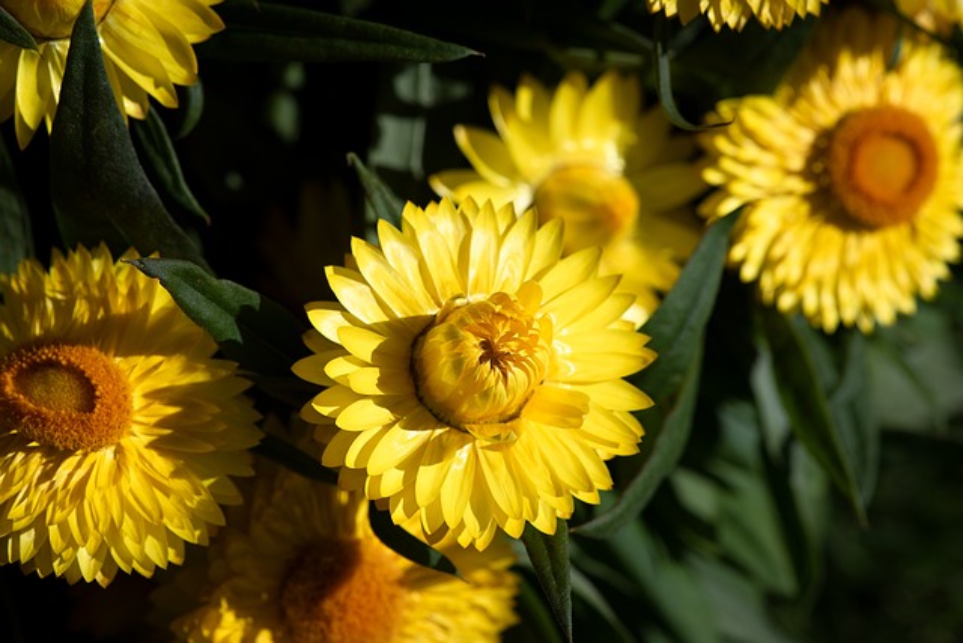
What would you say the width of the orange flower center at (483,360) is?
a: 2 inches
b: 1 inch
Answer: b
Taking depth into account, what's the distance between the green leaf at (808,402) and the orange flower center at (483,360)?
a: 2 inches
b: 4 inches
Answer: b
